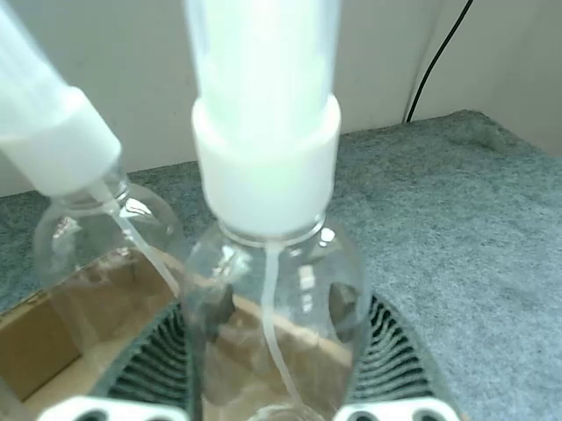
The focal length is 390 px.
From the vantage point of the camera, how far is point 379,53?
33.8 centimetres

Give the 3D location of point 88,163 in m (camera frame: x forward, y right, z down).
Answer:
(0.095, -0.048, -0.011)

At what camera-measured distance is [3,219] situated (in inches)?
10.26

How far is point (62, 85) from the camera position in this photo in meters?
0.09

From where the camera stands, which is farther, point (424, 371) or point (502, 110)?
point (502, 110)

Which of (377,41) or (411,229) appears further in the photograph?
(377,41)

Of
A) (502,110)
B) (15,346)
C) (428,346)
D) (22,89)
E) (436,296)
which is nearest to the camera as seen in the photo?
(22,89)

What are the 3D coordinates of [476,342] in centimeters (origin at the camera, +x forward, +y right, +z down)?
(18.9, 8.8, 6.2)

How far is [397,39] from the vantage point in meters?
0.34

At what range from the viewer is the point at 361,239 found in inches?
9.81

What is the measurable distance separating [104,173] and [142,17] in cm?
20.0

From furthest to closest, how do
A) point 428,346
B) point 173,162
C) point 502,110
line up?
point 502,110 → point 173,162 → point 428,346

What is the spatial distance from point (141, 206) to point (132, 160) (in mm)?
213

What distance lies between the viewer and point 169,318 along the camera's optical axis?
3.98 inches

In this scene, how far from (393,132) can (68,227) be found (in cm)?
32.2

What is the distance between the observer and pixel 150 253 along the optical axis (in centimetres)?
11.5

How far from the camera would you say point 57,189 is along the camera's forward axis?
3.74 inches

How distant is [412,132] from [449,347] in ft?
0.78

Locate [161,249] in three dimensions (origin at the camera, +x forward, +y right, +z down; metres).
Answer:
(0.118, -0.039, 0.012)

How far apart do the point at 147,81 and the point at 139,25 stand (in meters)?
0.04

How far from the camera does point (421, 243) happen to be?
0.25 m

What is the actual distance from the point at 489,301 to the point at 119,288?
18.2 cm

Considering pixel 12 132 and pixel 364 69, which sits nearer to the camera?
pixel 12 132
